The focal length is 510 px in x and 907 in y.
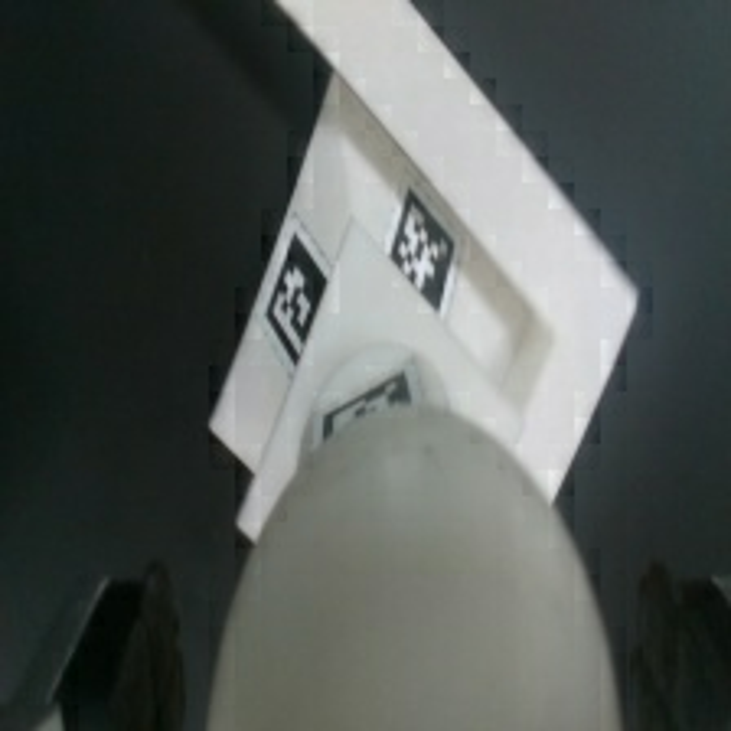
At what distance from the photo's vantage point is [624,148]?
0.639 feet

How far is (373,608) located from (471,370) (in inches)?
2.80

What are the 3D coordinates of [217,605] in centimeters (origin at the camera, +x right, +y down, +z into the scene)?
(-6.3, 5.6, 21.1)

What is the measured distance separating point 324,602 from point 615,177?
0.167 meters

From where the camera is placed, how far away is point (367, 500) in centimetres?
7.7

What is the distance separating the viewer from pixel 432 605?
0.245 ft

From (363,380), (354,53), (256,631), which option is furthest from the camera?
(354,53)

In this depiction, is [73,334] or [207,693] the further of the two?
[207,693]

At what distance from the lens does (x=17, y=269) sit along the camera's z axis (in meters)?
0.186

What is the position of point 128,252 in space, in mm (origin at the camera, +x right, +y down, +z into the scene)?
(-88, -22, 188)

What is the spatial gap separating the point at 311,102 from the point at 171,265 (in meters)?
0.062

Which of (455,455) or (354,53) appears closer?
(455,455)

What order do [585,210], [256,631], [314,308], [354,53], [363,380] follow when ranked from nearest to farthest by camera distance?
[256,631] → [363,380] → [354,53] → [314,308] → [585,210]

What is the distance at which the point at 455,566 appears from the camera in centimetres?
7.5

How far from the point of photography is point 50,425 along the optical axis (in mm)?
196

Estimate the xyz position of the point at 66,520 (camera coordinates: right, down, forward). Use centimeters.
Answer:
(-11.8, 3.5, 20.1)

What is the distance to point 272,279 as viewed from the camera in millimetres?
187

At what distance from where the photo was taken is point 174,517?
20.4 centimetres

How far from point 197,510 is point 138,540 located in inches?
0.95

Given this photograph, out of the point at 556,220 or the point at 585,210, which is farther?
the point at 585,210

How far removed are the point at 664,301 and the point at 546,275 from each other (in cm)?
6.8

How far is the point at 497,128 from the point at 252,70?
3.36 inches

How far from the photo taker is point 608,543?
219mm
